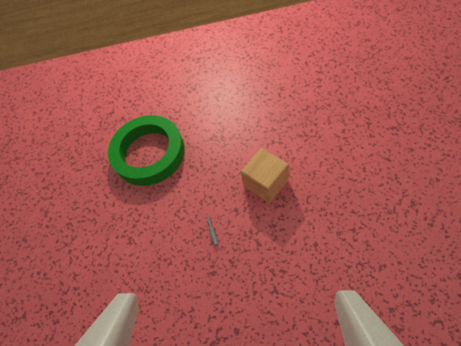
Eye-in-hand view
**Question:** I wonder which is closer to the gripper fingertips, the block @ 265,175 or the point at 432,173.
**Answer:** The block @ 265,175

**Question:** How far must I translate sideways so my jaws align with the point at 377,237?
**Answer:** Right: 179mm

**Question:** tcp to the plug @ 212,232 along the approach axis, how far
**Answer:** 269mm

